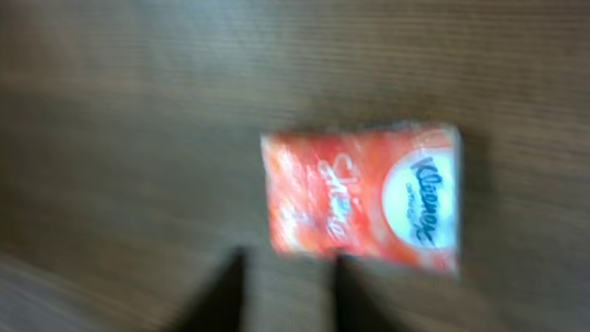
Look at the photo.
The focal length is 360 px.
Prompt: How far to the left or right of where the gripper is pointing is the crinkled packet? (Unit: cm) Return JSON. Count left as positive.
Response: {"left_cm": -2.8}

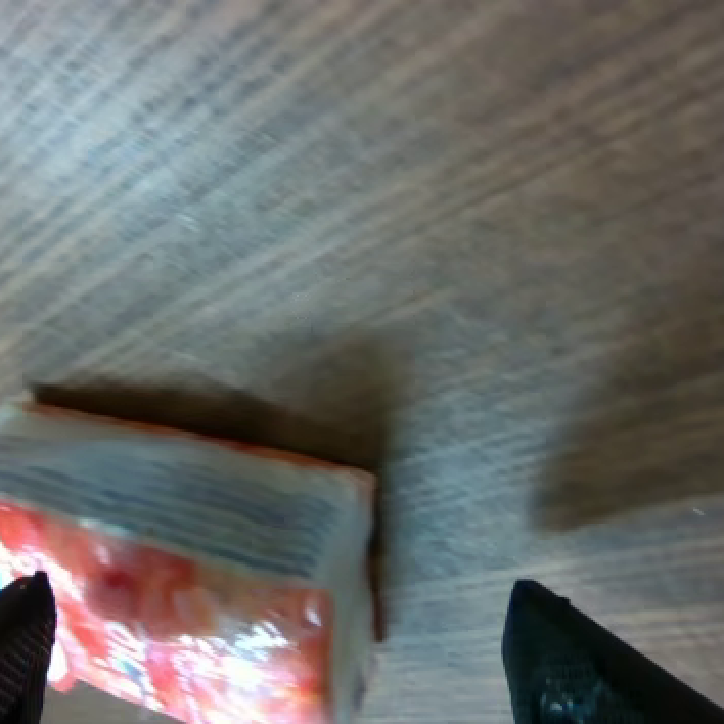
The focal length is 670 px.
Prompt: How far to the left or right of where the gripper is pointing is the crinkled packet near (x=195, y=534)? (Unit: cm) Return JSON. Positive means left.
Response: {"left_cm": 1.1}

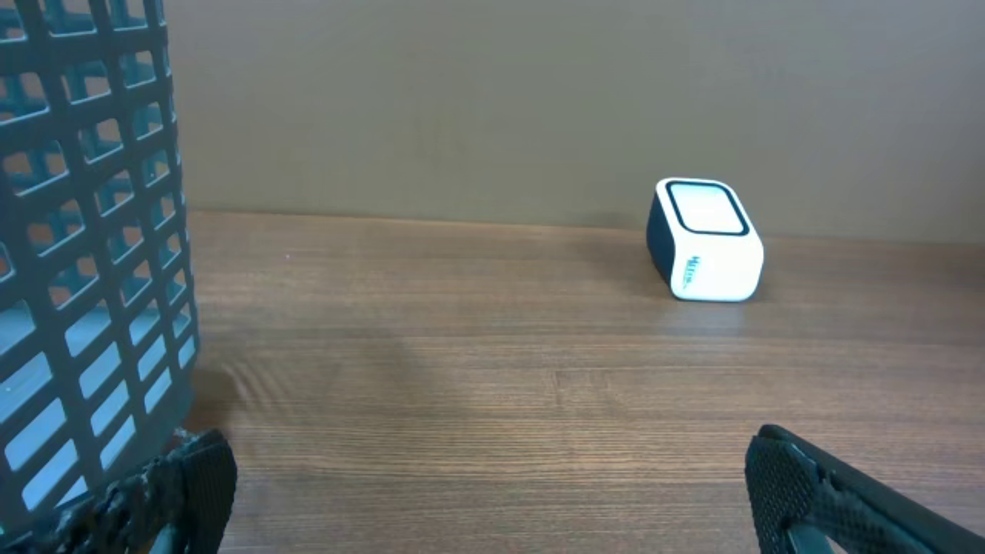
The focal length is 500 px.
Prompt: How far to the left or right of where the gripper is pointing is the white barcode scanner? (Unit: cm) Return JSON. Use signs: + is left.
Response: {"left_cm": -19.6}

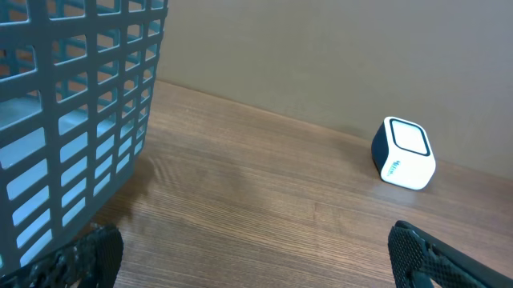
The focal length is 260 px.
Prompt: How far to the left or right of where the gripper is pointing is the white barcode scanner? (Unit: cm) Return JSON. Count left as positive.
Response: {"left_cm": -25.6}

